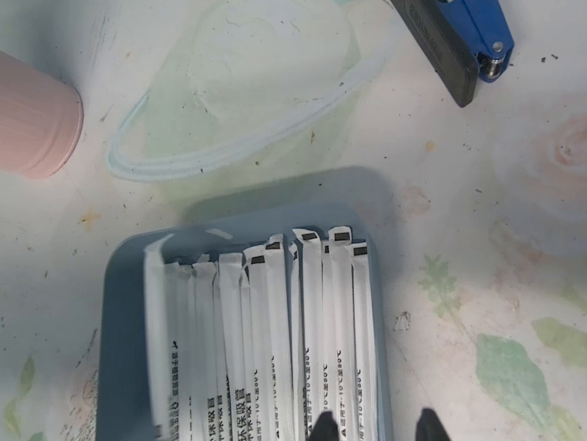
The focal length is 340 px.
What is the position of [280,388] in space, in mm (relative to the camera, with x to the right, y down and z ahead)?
(-6, 99, 223)

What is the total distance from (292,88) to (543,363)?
0.793ft

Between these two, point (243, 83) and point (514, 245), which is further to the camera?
point (243, 83)

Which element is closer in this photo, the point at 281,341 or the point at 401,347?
the point at 401,347

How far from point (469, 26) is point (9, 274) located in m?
0.447

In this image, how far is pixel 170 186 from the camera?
1.039 feet

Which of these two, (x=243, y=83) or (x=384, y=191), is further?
(x=243, y=83)

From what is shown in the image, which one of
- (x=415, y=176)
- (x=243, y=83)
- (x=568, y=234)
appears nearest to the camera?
(x=568, y=234)

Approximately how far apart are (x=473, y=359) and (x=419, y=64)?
0.181 metres

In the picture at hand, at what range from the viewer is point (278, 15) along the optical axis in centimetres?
29.5

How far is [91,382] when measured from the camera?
0.319 metres

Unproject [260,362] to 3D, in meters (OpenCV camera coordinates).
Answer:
(-0.019, 0.087, 0.234)

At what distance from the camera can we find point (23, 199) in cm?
40.6

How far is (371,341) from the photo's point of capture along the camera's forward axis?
204 millimetres

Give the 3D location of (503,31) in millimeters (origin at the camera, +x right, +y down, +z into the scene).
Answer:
(121, -101, 179)

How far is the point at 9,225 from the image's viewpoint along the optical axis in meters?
0.408

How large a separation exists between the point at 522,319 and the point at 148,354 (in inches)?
9.64

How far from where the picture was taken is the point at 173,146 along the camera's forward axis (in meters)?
0.324

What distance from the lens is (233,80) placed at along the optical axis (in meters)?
0.305

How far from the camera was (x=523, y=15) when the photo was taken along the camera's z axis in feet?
0.650

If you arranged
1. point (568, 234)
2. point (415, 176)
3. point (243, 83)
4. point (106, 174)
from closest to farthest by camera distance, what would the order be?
1. point (568, 234)
2. point (415, 176)
3. point (243, 83)
4. point (106, 174)

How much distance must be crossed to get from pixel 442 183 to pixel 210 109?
202 mm

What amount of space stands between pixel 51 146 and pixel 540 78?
0.406 meters
